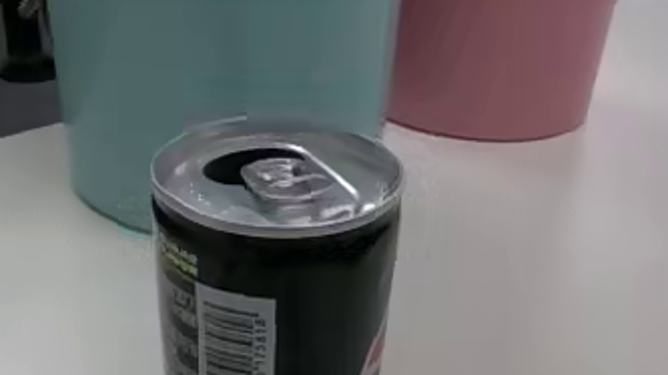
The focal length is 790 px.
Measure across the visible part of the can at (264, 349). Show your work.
Actual size ≈ 4.7 cm
Endpoints: (165, 349), (382, 349)
Size in the image = 382 - 165 = 217 px
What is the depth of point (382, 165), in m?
0.17
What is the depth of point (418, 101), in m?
0.44
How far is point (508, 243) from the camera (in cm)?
35.0
